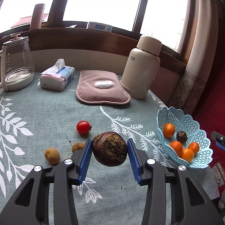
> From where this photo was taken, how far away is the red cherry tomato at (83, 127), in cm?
It's about 20.9 centimetres away.
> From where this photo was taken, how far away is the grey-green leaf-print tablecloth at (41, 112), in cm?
It's about 22.4 centimetres away.
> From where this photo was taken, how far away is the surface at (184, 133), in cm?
It's about 25.9 centimetres away.
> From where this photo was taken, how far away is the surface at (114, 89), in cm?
It's about 32.9 centimetres away.
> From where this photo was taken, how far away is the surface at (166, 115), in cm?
It's about 30.0 centimetres away.
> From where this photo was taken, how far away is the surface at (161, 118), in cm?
It's about 28.8 centimetres away.
